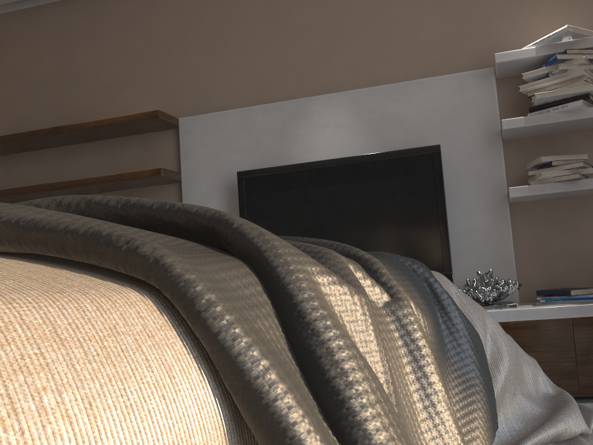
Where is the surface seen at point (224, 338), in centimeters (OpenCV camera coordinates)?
(-4, 7, 36)

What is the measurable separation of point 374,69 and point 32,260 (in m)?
2.87

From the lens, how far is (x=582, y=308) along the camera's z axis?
7.32ft

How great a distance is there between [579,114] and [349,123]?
46.0 inches

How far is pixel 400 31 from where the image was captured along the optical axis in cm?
307

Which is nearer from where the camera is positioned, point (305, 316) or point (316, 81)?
point (305, 316)

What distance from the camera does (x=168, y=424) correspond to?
31 centimetres

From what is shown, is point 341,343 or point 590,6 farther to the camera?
point 590,6

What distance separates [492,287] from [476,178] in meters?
0.61

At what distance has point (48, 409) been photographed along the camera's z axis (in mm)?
266

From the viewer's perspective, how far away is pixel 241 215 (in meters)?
3.11

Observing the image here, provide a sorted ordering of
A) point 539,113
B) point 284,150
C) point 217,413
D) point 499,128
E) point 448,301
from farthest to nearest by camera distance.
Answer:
point 284,150, point 499,128, point 539,113, point 448,301, point 217,413

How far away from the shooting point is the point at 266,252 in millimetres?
454

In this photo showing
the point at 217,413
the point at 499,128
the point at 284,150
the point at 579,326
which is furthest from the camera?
the point at 284,150

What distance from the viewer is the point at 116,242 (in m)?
0.40

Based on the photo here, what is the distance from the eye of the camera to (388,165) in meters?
2.84

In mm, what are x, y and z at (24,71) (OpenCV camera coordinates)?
(-1742, -976, 3945)

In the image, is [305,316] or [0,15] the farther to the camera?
[0,15]

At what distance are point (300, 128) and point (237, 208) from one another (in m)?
0.57

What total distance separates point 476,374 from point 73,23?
3827mm

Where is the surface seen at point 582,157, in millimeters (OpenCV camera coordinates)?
(1315, -301, 2504)

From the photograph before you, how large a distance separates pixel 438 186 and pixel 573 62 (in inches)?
32.5

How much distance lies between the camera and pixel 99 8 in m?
3.78
